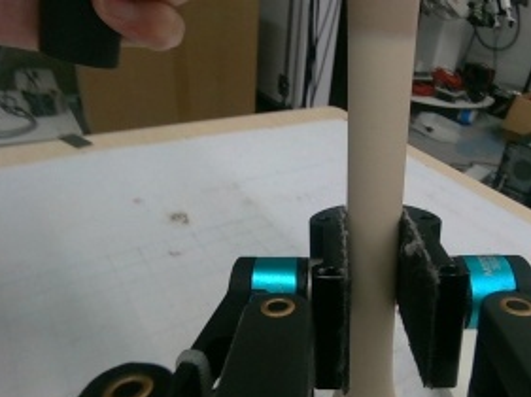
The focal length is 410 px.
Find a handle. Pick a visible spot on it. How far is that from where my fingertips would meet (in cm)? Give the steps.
Where the fingertips would meet: at (360, 250), depth ≈ 11.2 cm
Handle: at (80, 40), depth ≈ 12.8 cm
Ahead = object depth - fingertip depth = 12.8 - 11.2 = 1.6 cm
Right of the fingertips ≈ -8.7 cm
Down from the fingertips ≈ -6.5 cm
Distance = sqrt(ahead^2 + right^2 + down^2) = sqrt(1.6^2 + (-8.7)^2 + (-6.5)^2) = 11.0 cm
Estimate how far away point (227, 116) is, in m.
2.015
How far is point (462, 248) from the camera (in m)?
0.407
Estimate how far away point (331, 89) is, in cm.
154.0
